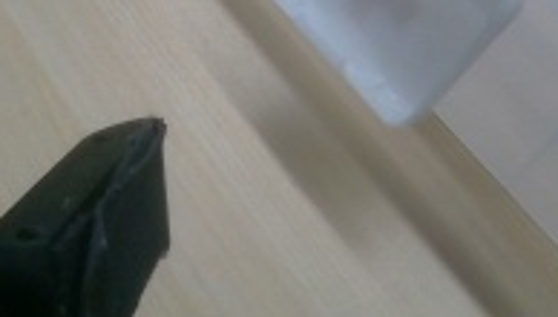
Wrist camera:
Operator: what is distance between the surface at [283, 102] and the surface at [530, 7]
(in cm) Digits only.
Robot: 9.3
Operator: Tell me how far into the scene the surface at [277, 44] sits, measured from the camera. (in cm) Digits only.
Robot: 23.6
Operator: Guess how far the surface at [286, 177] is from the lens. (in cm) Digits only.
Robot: 21.7
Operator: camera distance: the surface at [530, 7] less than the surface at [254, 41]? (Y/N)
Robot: Y
